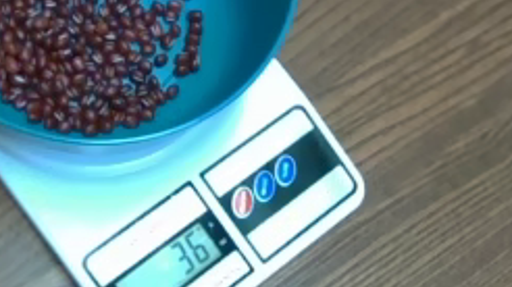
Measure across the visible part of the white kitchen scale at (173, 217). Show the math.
True size ≈ 15.1 cm
Edge pixels: (44, 238), (280, 65)
Size in the image = √((280 - 44)² + (238 - 65)²) = 293 px
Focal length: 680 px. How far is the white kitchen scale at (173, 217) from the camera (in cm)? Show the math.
Distance = focal length × true size / size in the image = 680 × 15.1 / 293 = 35.0 cm
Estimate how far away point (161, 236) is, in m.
0.33
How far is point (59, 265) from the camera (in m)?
0.34
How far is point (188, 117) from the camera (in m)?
0.31
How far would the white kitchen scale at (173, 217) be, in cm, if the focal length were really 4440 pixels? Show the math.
Distance = focal length × true size / size in the image = 4440 × 15.1 / 293 = 228.8 cm
